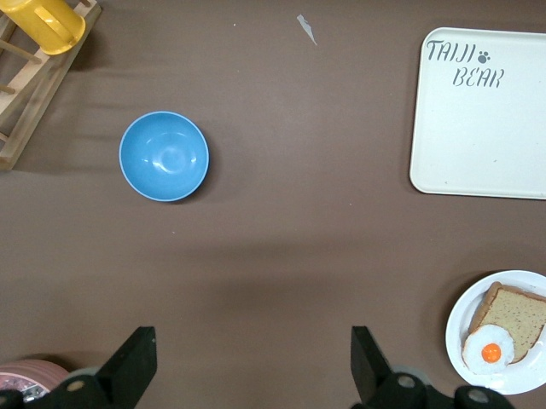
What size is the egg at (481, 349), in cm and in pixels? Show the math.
True size ≈ 8.0 cm
Edges: (463, 349), (514, 349)
Size in the image = 514 - 463 = 51 px
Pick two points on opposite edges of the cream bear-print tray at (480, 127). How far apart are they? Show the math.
True size ≈ 26.7 cm
Edges: (477, 195), (486, 30)
Size in the image = √((486 - 477)² + (195 - 30)²) = 165 px
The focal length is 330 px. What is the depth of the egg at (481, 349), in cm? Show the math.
Depth = focal length × true size / size in the image = 330 × 8.0 / 51 = 51.8 cm
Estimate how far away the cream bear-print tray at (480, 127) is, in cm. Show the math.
Depth = focal length × true size / size in the image = 330 × 26.7 / 165 = 53.4 cm
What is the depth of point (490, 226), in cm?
56.3
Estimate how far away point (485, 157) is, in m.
0.551
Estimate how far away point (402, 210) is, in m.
0.559
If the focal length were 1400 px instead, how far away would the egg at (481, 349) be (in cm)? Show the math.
Depth = focal length × true size / size in the image = 1400 × 8.0 / 51 = 219.6 cm
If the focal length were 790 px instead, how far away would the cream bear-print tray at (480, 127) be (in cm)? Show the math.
Depth = focal length × true size / size in the image = 790 × 26.7 / 165 = 127.8 cm
